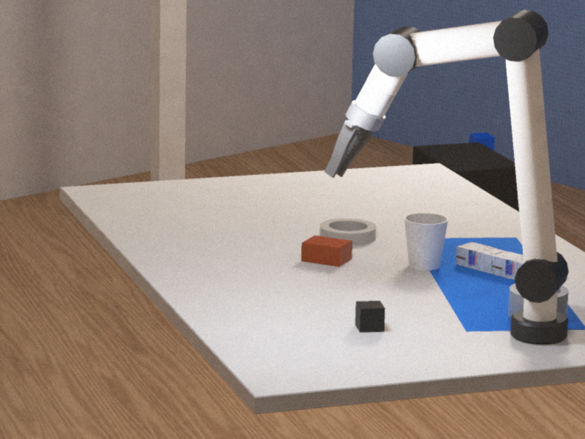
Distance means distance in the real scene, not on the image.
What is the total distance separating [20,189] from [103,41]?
23.25 inches

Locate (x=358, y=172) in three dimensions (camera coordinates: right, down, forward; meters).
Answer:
(0.144, -0.102, 4.826)

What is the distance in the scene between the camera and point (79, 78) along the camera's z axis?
759.1cm

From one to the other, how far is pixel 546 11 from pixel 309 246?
379.4cm

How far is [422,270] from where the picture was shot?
411.7 centimetres

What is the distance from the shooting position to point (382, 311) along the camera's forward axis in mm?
3750

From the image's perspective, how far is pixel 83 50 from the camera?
7.579 m

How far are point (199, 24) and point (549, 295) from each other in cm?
437.8

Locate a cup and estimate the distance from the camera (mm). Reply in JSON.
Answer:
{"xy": [425, 239], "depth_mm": 4092}

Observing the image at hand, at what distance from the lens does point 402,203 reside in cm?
458.3

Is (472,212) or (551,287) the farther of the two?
(472,212)

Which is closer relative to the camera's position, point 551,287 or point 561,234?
point 551,287

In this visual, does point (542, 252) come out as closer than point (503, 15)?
Yes

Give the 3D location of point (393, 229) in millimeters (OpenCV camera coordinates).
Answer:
(198, 19, 4386)

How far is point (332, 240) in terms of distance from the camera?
4.166 metres

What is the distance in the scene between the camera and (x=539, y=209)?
12.051 feet

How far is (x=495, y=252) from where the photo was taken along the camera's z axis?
4116 mm

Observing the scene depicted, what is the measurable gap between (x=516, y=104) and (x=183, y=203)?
109.0 cm

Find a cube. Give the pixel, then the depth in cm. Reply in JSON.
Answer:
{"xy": [370, 316], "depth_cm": 374.9}
